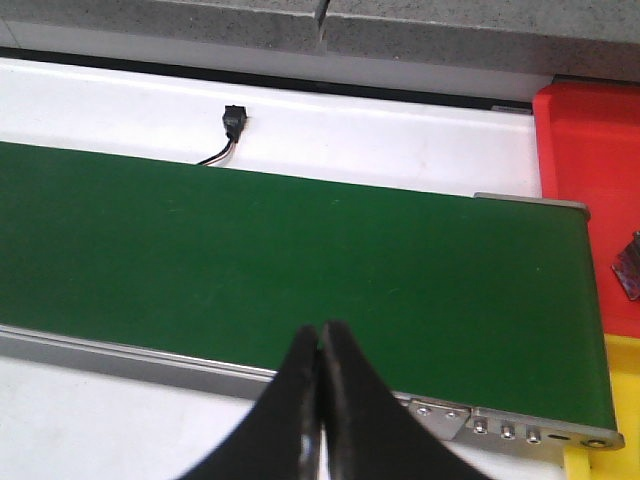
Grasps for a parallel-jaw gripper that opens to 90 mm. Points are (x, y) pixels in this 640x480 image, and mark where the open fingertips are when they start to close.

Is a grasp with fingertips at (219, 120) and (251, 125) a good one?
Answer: Yes

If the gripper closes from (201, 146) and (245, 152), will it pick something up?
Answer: No

